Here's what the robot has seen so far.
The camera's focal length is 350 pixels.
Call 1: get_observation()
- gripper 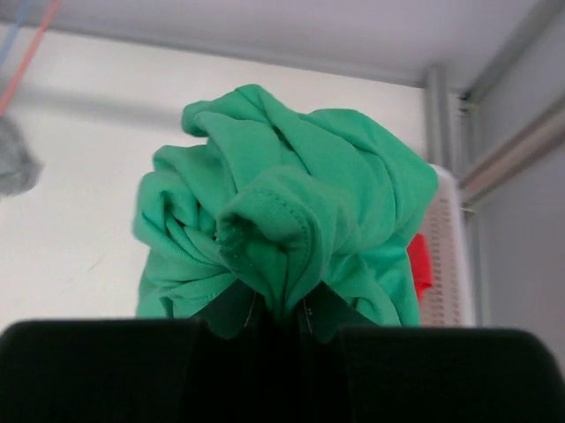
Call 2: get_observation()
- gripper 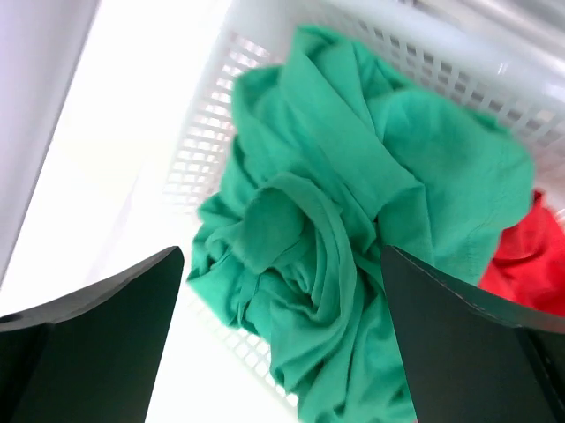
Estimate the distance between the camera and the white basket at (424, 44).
Around 17.9 cm.
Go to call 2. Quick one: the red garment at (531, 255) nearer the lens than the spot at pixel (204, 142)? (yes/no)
Yes.
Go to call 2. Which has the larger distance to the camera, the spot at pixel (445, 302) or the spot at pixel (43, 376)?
The spot at pixel (445, 302) is the farther one.
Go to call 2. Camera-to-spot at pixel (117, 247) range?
It's roughly 47.4 cm from the lens.
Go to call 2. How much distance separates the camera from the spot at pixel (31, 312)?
Approximately 8.2 cm.
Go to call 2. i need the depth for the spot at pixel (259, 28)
25.7 cm, roughly.
